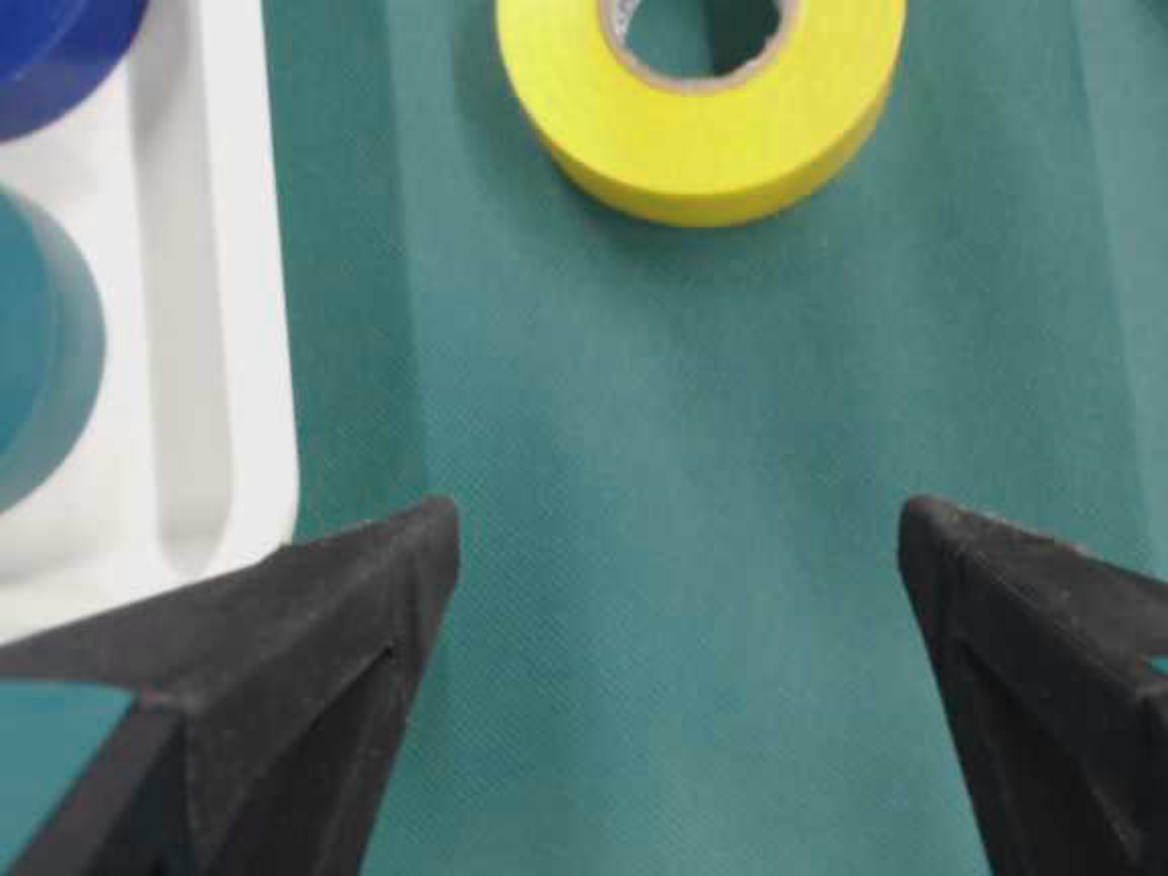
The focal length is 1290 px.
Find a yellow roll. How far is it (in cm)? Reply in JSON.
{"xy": [812, 122], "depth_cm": 22.7}
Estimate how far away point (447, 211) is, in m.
0.251
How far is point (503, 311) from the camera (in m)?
0.247
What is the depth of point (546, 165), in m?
0.250
